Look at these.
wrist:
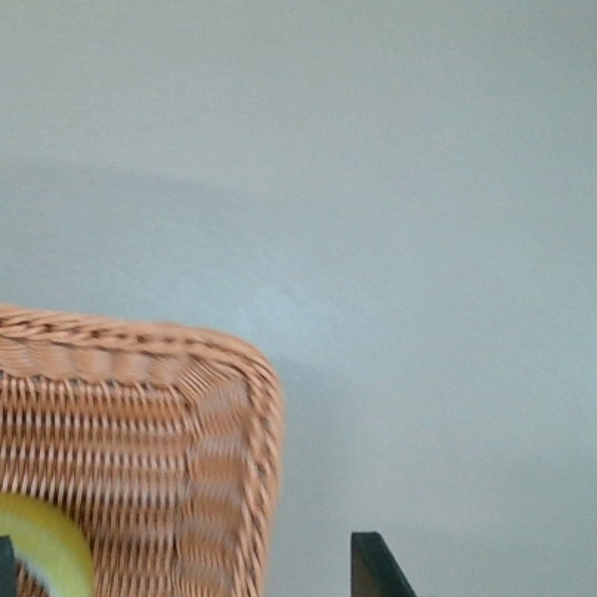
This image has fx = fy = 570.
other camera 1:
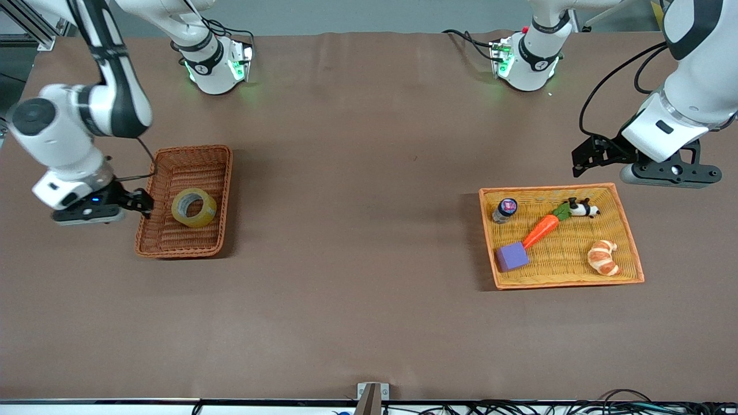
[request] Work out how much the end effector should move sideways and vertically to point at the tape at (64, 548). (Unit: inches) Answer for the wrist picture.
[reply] 2.6 inches to the left and 2.4 inches down, roughly.
